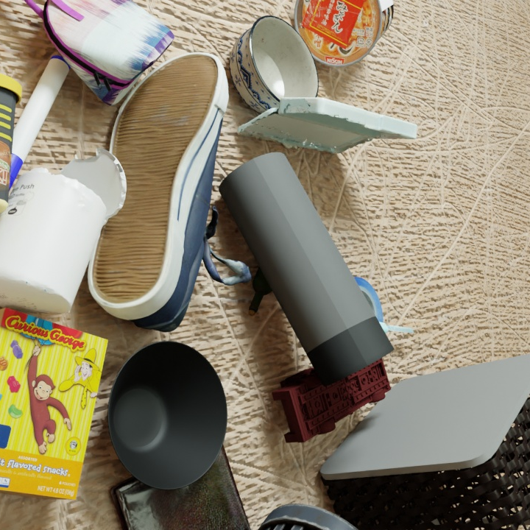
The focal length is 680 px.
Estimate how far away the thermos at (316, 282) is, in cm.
71.2
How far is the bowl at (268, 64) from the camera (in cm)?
80.8
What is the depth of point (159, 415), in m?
0.56
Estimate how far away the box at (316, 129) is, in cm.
81.3
